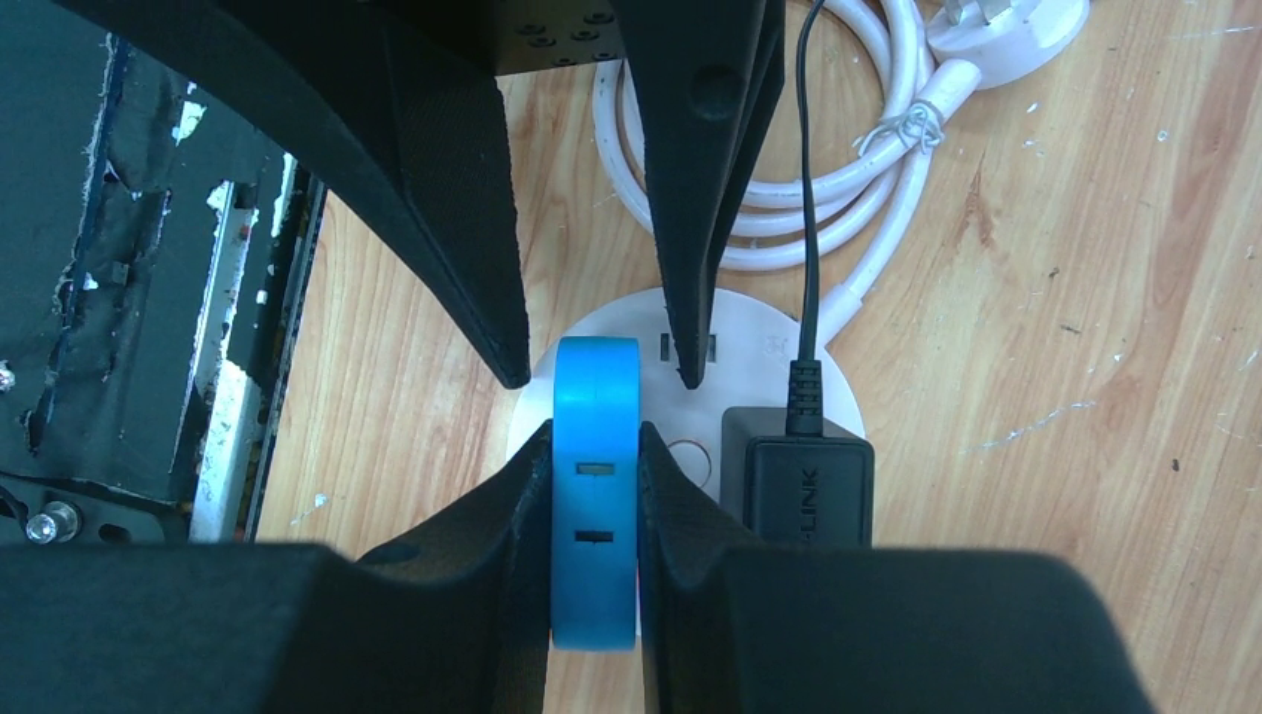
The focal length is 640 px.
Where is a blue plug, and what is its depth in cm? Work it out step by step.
Position in the image: (596, 390)
Edges: (596, 336), (596, 650)
Apparent size = 650 - 336 = 314 px
Real size ≈ 6.0 cm
Depth = focal length * real size / apparent size = 640 * 6.0 / 314 = 12.2 cm
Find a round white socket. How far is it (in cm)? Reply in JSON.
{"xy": [749, 351], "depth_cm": 17.6}
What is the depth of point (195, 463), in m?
0.215
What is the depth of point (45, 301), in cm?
20.8
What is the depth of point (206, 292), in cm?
21.1
